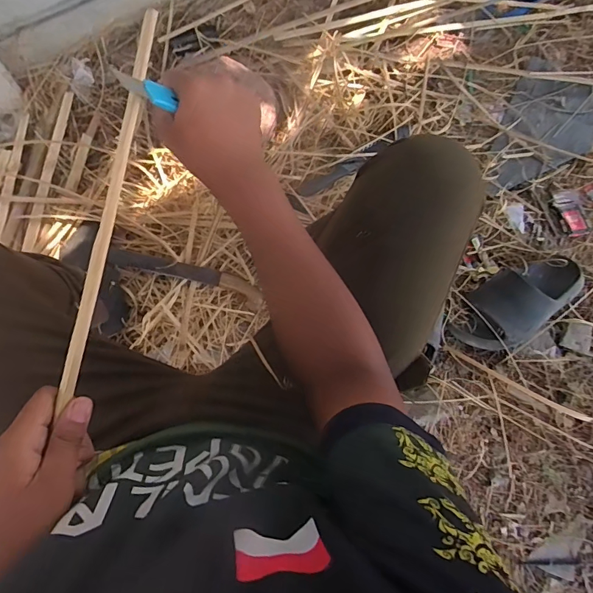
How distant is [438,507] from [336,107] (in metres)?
0.868

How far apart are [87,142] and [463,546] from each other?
3.270ft

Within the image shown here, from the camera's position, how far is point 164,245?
2.723 feet

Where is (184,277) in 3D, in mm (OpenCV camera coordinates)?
(-218, -36, 820)

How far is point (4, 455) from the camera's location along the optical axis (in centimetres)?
29.0

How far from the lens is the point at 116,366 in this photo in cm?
43.6

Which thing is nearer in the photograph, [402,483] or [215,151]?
[402,483]

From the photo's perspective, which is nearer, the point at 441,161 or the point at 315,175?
the point at 441,161

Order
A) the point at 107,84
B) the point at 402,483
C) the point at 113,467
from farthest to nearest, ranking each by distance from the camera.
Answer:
the point at 107,84 > the point at 113,467 > the point at 402,483

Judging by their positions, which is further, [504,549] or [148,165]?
[148,165]

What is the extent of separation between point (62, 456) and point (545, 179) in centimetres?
96.1

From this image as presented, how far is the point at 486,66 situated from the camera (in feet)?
3.160

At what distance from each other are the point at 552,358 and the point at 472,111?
0.553 metres

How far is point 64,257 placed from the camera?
0.847m

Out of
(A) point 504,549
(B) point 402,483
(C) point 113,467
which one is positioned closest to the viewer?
(B) point 402,483

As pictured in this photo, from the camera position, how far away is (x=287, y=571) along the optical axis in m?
0.208

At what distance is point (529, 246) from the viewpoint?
2.754 ft

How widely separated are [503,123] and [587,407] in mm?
603

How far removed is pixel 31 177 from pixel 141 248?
29.3 cm

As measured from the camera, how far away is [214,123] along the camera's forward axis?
38.1 centimetres

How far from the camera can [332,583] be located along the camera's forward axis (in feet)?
0.641

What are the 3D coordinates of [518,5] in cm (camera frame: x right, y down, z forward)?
(51.8, -68.0, 98.4)

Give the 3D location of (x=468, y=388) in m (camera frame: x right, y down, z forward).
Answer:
(0.313, 0.168, 0.769)
